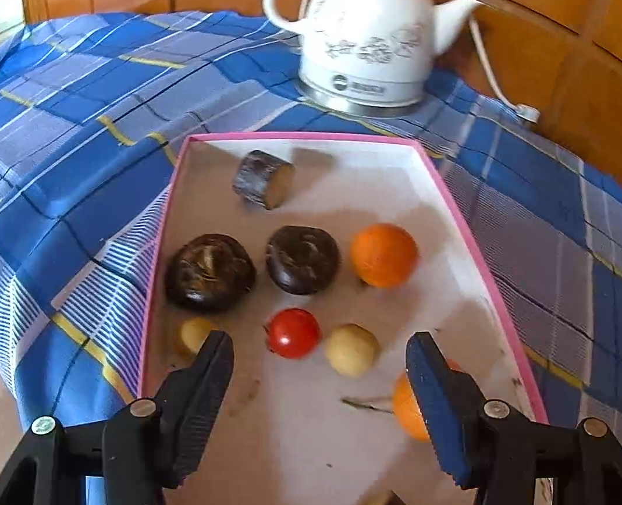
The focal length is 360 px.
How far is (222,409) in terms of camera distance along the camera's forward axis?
0.159m

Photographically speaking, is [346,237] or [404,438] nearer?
[404,438]

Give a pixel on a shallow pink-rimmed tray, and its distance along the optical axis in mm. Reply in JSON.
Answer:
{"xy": [436, 250], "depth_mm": 239}

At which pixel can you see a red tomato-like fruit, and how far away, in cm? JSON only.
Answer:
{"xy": [294, 333], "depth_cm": 16.7}

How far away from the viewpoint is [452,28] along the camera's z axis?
1.003 ft

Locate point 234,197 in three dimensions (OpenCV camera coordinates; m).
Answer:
(-0.055, -0.039, 0.251)

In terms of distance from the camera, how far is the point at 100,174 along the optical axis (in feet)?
0.751

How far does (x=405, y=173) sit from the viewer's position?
28.8cm

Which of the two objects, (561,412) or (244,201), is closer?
(561,412)

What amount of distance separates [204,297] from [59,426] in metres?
0.115

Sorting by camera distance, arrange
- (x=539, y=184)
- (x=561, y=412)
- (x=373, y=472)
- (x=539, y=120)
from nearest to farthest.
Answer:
(x=373, y=472) < (x=561, y=412) < (x=539, y=184) < (x=539, y=120)

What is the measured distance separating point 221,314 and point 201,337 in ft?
0.104

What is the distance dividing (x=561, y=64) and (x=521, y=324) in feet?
1.299

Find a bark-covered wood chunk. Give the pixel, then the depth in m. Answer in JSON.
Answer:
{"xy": [264, 180], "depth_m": 0.224}

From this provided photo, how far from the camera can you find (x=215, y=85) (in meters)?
0.356

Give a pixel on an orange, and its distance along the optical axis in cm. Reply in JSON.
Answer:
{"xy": [384, 255], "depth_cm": 19.2}

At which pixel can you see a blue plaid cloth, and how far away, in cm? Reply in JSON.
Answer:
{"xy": [78, 111], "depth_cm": 33.0}

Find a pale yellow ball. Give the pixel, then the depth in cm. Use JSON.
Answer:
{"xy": [352, 349], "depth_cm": 16.3}

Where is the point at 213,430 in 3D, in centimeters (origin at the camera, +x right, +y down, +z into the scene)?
(-4.7, 8.5, 15.1)

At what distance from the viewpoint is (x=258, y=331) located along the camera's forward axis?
0.618 feet

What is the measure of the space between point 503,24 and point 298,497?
550 millimetres

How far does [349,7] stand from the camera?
0.930ft

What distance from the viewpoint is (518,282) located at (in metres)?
0.234
